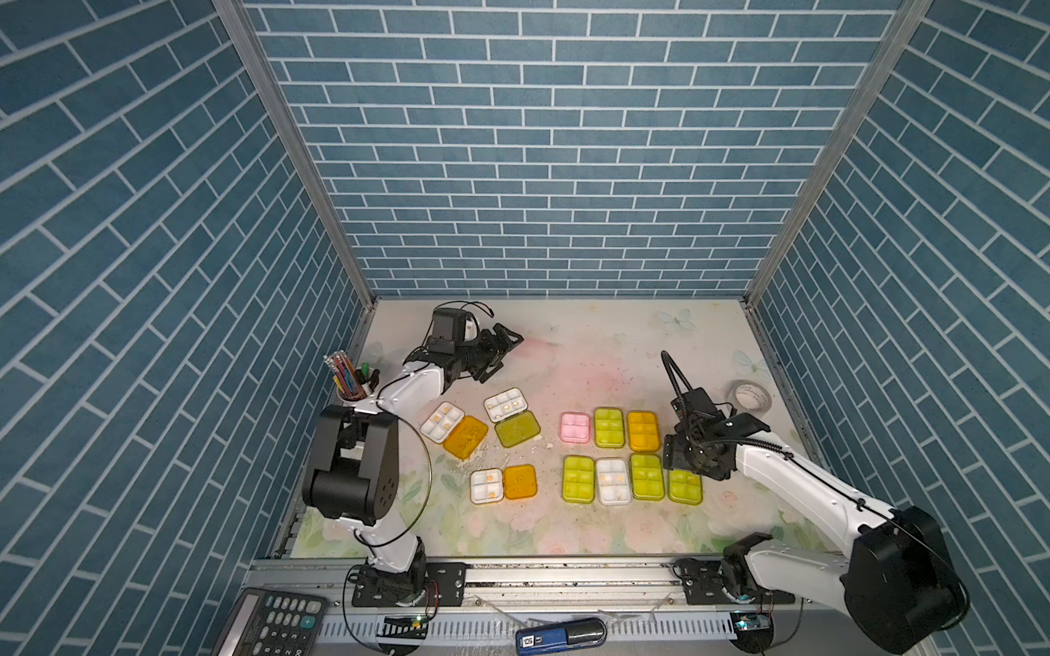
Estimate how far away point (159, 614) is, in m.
0.59
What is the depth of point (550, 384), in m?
1.05
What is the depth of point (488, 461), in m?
0.91
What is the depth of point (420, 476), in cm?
88.9
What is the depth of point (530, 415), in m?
0.97
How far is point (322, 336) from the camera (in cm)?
103.0
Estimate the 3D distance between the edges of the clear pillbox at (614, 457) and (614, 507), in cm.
10.5
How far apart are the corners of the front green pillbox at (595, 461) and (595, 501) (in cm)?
8.5
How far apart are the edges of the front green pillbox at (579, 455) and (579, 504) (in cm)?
10.4
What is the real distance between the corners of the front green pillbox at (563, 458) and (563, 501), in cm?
8.9
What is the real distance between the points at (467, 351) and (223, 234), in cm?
46.9
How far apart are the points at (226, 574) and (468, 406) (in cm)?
53.1
